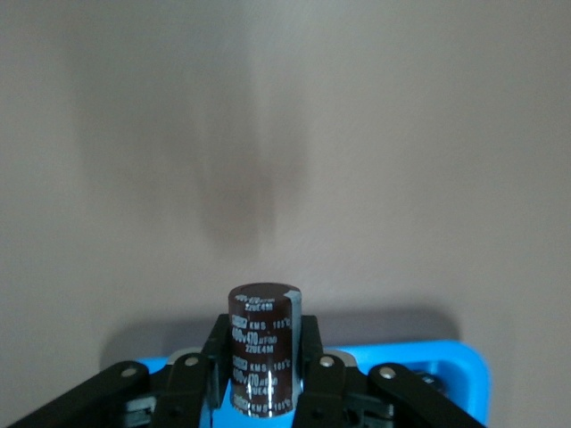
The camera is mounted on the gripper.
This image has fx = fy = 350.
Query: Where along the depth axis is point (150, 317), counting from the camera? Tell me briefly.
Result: I'd say 0.237 m.
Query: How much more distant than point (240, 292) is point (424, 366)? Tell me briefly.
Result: 0.115 m behind.
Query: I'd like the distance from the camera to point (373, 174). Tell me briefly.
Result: The camera is 0.234 m from point (373, 174).
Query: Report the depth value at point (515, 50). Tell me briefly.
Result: That's 0.228 m.
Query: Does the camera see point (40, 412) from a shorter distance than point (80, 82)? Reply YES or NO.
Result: YES
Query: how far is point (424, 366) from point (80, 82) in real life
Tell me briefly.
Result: Roughly 0.300 m.
